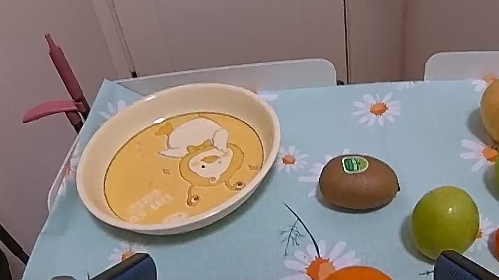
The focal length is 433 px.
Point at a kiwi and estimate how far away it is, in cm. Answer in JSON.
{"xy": [357, 181], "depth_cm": 34.1}
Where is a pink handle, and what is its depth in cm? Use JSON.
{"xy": [63, 67], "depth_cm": 56.6}
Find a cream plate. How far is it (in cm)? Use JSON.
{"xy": [179, 157], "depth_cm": 42.2}
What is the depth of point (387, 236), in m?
0.34
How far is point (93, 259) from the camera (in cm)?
34.4
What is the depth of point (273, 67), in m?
0.47
